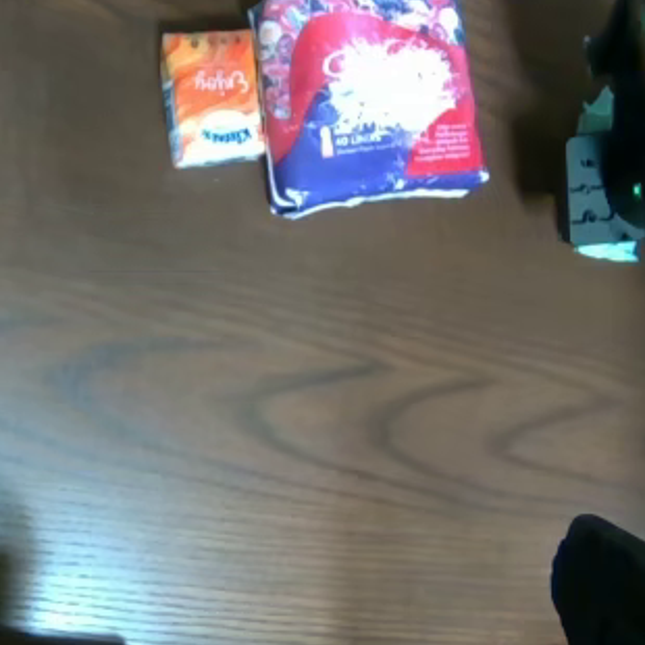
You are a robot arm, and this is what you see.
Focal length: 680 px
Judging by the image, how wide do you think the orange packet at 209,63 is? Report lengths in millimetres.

53 mm

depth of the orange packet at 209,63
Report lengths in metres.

0.389 m

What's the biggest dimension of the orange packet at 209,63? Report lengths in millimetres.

74 mm

